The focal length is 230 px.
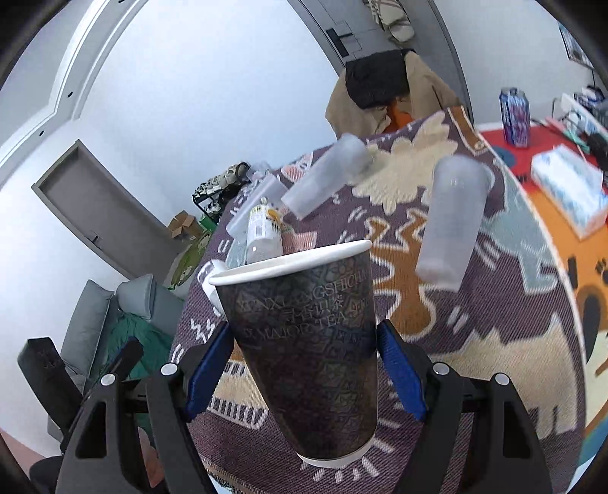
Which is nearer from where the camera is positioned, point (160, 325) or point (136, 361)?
point (136, 361)

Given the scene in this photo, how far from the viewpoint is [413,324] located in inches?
9.26

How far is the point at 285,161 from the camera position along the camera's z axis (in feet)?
6.200

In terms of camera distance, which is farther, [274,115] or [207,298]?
[274,115]

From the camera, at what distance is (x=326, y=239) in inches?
15.24

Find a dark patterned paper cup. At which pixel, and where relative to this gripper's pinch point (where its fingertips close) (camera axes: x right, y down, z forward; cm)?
(308, 353), offset (0.1, 0.1, -4.0)

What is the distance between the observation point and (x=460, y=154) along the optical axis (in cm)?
33.9

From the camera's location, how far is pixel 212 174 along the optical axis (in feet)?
6.753

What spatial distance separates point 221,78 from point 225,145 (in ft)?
2.062

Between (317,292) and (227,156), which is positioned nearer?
(317,292)

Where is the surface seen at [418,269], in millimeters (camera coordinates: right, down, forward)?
(126, 11, 235)

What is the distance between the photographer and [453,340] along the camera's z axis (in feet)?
0.650

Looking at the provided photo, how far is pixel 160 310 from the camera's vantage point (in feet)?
4.708

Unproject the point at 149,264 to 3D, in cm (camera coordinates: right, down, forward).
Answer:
(-184.9, 5.1, 236.7)

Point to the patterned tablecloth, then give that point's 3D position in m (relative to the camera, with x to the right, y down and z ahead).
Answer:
(494, 342), at (0.196, 0.084, 0.168)

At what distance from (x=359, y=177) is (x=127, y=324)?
1947mm

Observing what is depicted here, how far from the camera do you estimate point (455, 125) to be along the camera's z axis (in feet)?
1.151

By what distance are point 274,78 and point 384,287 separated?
171.4 centimetres

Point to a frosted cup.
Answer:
[452,217]

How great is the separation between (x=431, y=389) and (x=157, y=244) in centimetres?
308.2
